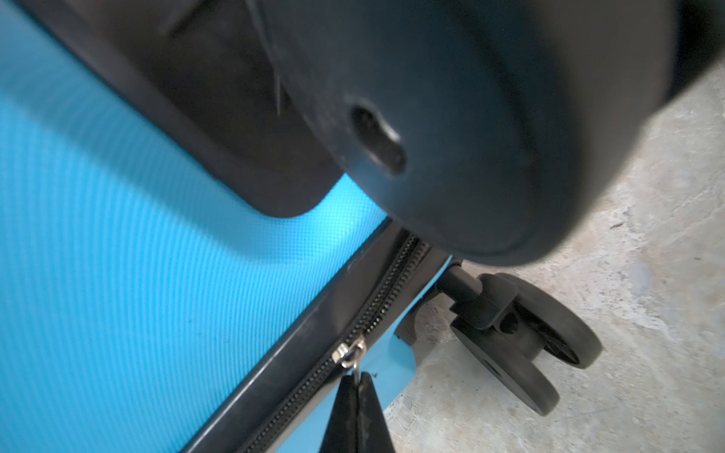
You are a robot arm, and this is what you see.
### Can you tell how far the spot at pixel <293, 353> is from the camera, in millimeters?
82 mm

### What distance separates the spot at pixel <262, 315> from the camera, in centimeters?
7.5 cm

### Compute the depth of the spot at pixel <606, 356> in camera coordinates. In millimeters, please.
144 mm

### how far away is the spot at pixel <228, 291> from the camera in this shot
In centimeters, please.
6.8 cm

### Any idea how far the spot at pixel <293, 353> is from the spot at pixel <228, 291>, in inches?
1.2 in

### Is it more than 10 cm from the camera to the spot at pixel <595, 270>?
yep

